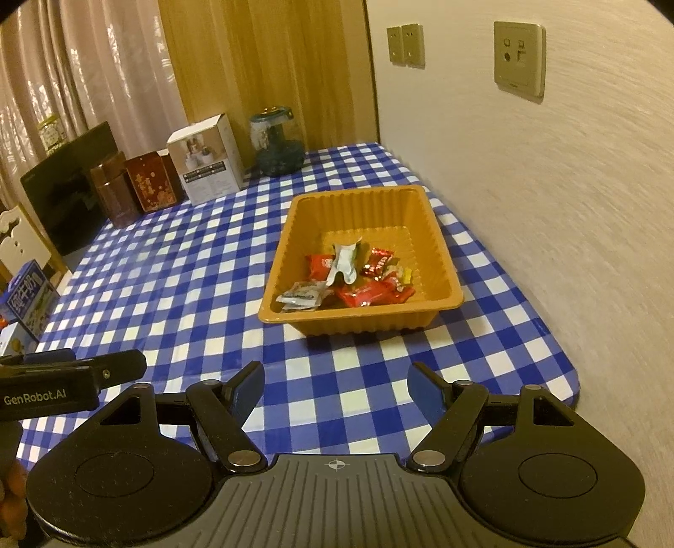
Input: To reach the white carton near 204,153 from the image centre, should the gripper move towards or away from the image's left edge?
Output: towards
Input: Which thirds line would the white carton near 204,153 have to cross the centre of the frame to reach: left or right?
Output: right
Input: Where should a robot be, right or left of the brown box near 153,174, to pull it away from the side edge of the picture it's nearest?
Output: right
